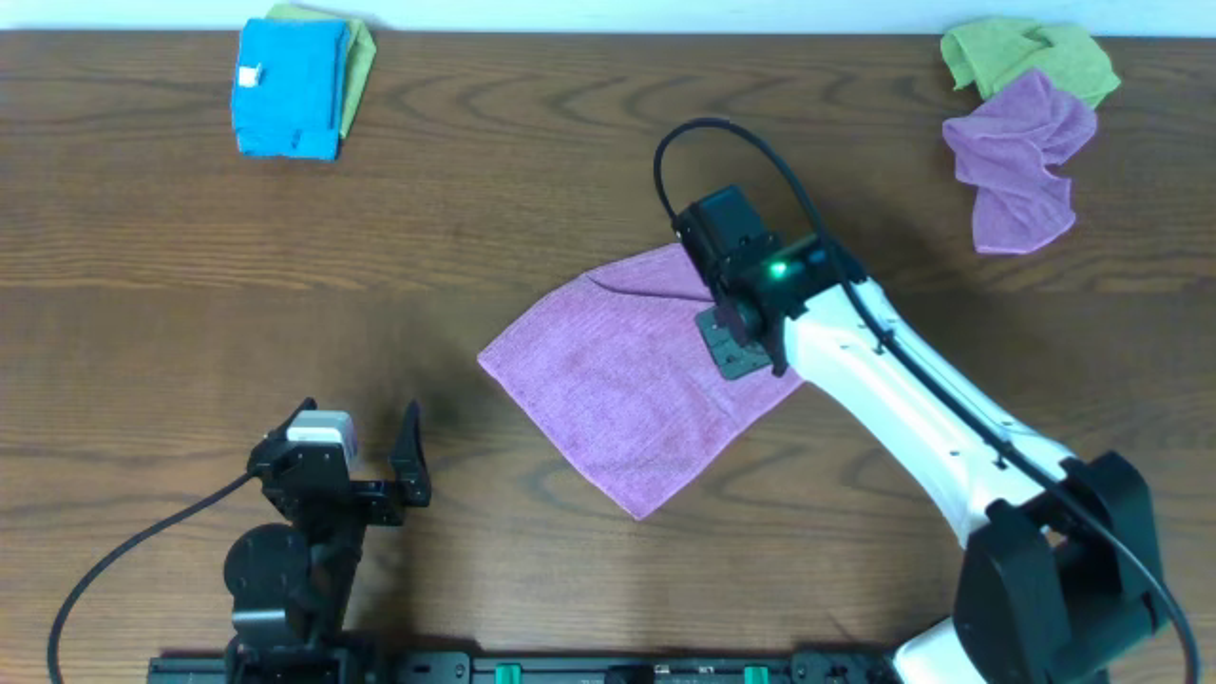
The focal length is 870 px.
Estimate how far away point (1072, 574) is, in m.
0.460
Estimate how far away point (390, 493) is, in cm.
68.5
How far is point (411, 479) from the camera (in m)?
0.707
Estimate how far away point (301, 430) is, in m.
0.756
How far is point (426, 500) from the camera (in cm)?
73.3
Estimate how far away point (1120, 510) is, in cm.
42.2
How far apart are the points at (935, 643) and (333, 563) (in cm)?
43.9
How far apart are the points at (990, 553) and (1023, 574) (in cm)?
1.7
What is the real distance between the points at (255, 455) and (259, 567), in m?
0.142
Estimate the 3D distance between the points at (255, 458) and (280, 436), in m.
0.028
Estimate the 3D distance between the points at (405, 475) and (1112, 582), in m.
0.500
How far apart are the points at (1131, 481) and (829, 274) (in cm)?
20.8
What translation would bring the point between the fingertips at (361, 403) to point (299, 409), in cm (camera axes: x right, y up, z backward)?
-4.8, -0.4, 2.0
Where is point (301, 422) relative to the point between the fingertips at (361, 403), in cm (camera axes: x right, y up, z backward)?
-5.2, -1.6, 0.5
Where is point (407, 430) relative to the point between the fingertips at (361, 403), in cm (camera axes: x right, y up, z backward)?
4.9, -1.9, 3.9
